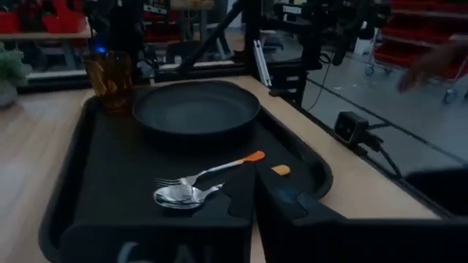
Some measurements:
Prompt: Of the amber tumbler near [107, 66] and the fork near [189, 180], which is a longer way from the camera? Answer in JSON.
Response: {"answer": "amber tumbler"}

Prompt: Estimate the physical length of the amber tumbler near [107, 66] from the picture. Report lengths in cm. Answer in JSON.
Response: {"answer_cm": 12.7}

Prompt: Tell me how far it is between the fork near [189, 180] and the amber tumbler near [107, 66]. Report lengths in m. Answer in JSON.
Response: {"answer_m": 0.311}

